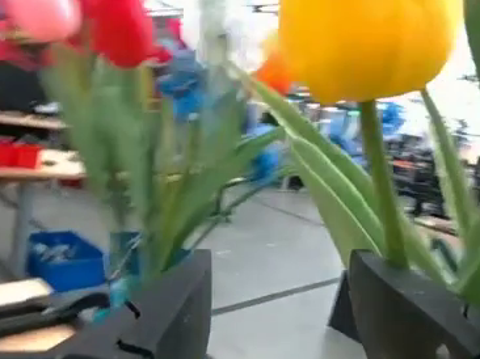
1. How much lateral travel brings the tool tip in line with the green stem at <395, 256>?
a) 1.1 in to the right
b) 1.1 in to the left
a
